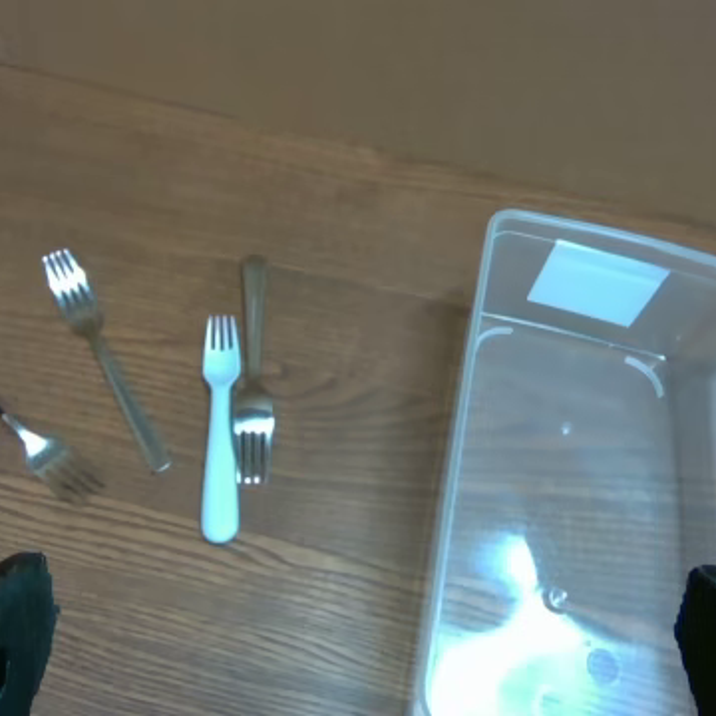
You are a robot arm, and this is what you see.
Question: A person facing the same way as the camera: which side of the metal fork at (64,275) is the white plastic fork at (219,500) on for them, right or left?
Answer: right

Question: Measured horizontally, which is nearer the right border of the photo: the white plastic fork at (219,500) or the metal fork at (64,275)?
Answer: the white plastic fork

